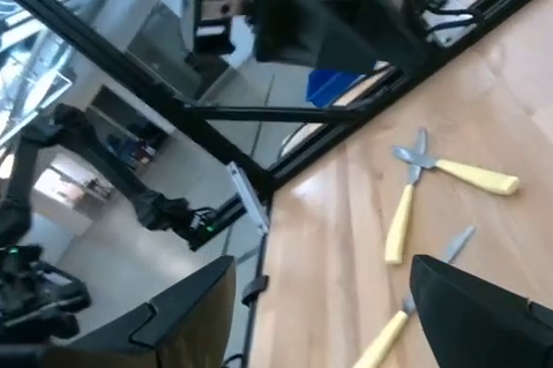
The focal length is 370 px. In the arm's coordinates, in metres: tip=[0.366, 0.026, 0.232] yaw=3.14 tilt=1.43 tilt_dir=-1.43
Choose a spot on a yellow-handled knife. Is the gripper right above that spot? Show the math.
Yellow-handled knife: pixel (401, 219)
Where the gripper would land: below the picture
Gap right in the picture ≈ -0.035 m
Gap up in the picture ≈ 0.280 m
Picture right, in the arm's axes = (cos(yaw), sin(yaw)) = (cos(3.14), sin(3.14)) = (-1.000, 0.002)
Picture up, in the arm's axes = (-sin(yaw), cos(yaw)) = (-0.002, -1.000)
Move = gap right × picture right + gap up × picture up = -0.035 × (-1.000, 0.002) + 0.280 × (-0.002, -1.000) = (0.034, -0.280) m
Target = tip + move = (0.366, 0.026) + (0.034, -0.280) = (0.400, -0.254) m
Length of the move = √(0.034² + (-0.280)²) = 0.282 m
Lined up (within 0.02 m)? 0.282 ≥ 0.02, so no
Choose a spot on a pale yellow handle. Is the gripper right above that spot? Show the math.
Pale yellow handle: pixel (500, 182)
Where the gripper would land: below the picture
Gap right in the picture ≈ 0.069 m
Gap up in the picture ≈ 0.238 m
Picture right, in the arm's axes = (cos(yaw), sin(yaw)) = (cos(3.14), sin(3.14)) = (-1.000, 0.002)
Picture up, in the arm's axes = (-sin(yaw), cos(yaw)) = (-0.002, -1.000)
Move = gap right × picture right + gap up × picture up = 0.069 × (-1.000, 0.002) + 0.238 × (-0.002, -1.000) = (-0.069, -0.238) m
Target = tip + move = (0.366, 0.026) + (-0.069, -0.238) = (0.297, -0.212) m
Length of the move = √((-0.069)² + (-0.238)²) = 0.248 m
Lined up (within 0.02 m)? 0.248 ≥ 0.02, so no
